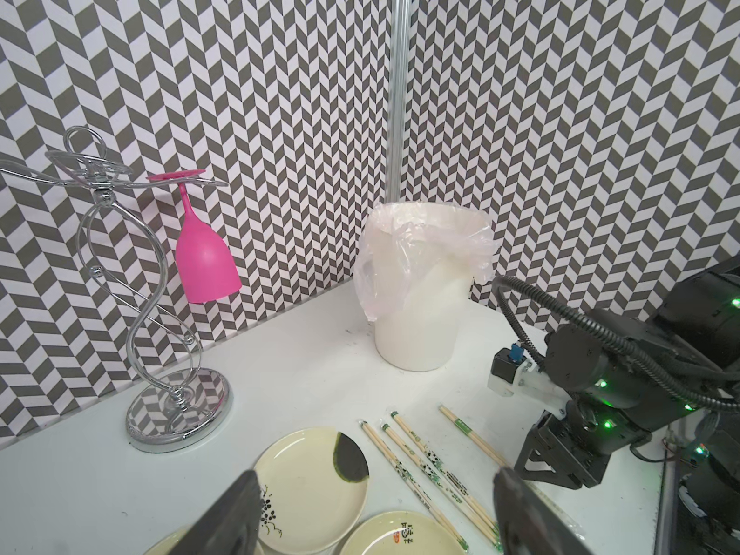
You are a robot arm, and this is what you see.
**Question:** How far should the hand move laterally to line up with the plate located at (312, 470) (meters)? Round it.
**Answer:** Left: 0.07 m

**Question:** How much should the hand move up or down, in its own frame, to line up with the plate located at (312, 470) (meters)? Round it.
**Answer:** Down: 0.29 m

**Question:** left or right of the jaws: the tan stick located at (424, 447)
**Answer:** Right

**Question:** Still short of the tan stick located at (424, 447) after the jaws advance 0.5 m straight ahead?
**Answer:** No

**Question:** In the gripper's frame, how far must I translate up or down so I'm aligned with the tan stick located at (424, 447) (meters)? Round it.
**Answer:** Down: 0.29 m

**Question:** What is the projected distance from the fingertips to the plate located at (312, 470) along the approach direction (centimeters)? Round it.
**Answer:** 21 cm

